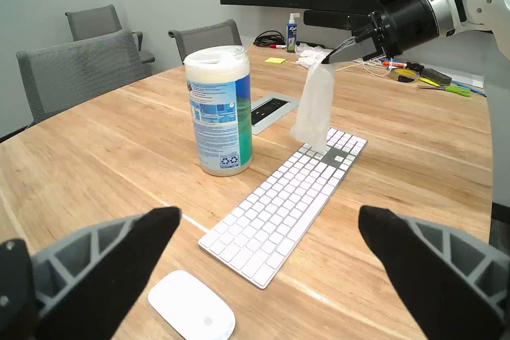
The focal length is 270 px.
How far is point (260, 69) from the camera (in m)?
1.106
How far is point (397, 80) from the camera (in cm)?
99.3
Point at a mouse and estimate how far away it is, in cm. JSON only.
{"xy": [192, 312], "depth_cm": 27.6}
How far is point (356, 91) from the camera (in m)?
0.890
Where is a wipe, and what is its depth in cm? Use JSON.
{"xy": [314, 105], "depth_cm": 46.2}
